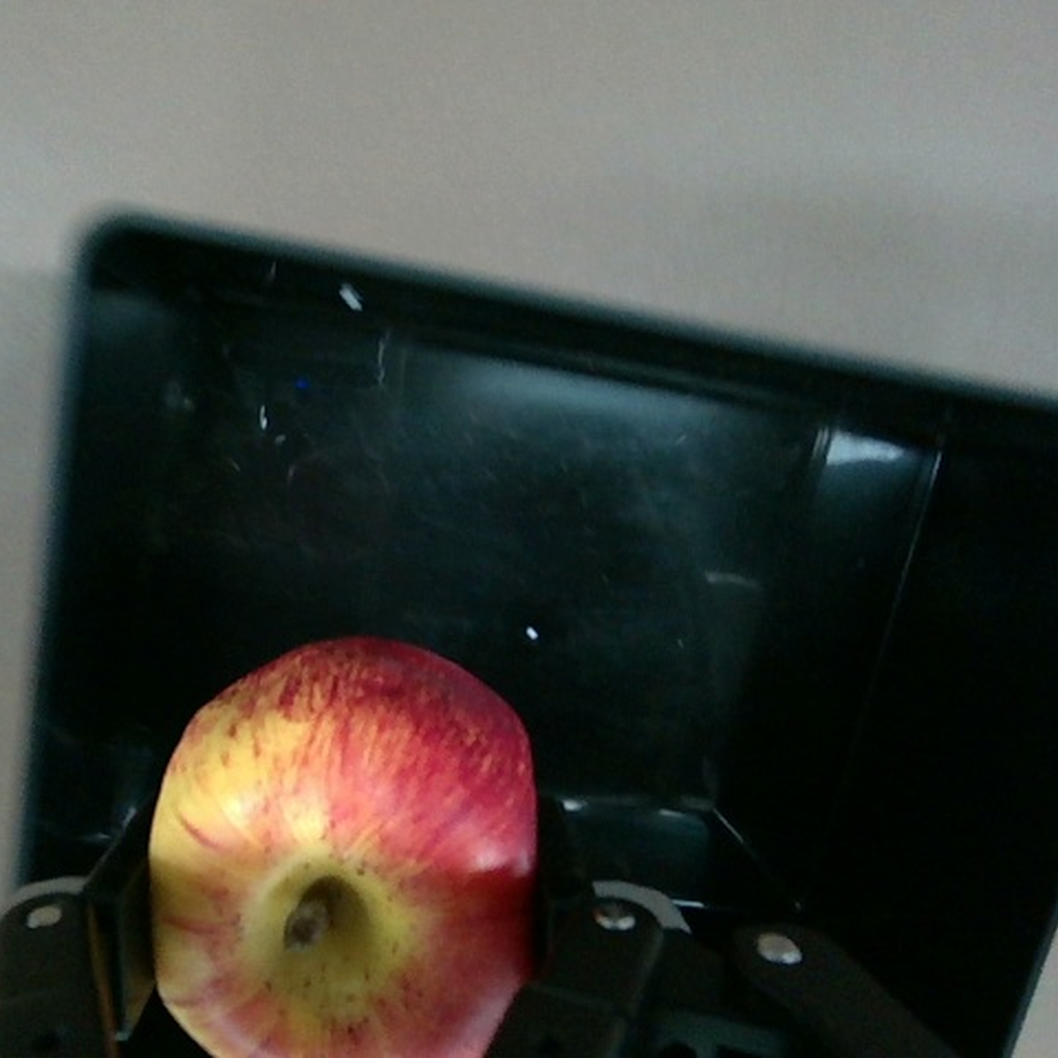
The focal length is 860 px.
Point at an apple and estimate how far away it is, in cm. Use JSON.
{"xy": [342, 838], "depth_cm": 12.3}
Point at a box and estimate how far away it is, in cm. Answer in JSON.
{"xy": [779, 594], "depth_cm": 34.3}
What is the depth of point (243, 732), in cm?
13.0
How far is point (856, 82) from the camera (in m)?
0.306
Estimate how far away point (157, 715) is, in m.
0.331
